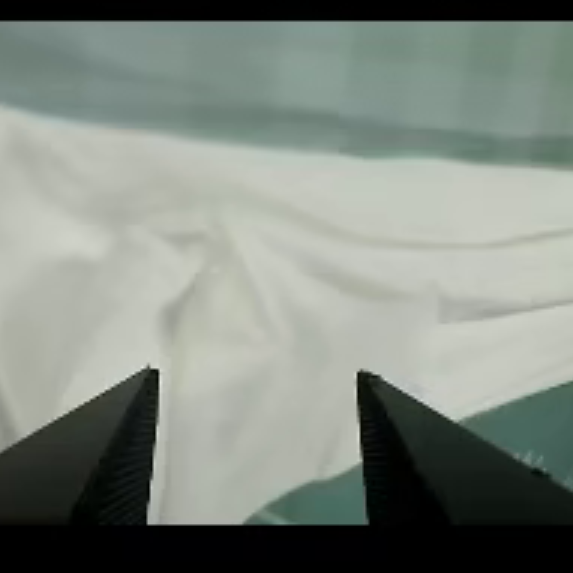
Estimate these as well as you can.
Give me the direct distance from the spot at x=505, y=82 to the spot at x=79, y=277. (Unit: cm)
24.1

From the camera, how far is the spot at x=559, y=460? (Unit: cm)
58.9

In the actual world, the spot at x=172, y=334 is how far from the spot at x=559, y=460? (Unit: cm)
42.2

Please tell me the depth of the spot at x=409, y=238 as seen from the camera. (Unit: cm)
36.4

